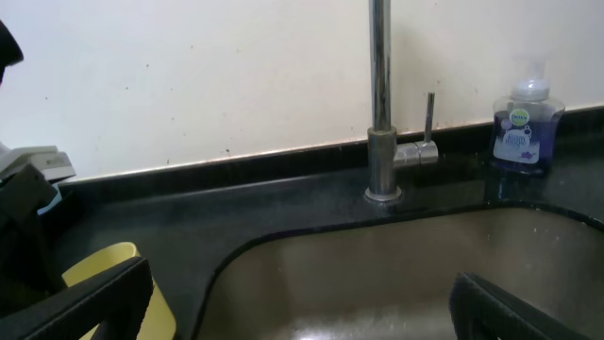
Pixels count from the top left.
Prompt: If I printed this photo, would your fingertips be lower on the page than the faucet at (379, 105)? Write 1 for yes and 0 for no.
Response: 1

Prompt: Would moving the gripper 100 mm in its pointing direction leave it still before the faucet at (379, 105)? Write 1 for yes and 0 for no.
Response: 1

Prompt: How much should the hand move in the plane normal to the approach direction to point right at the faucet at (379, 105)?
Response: right by 91 mm, then down by 30 mm

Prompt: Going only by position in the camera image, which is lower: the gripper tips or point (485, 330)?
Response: point (485, 330)

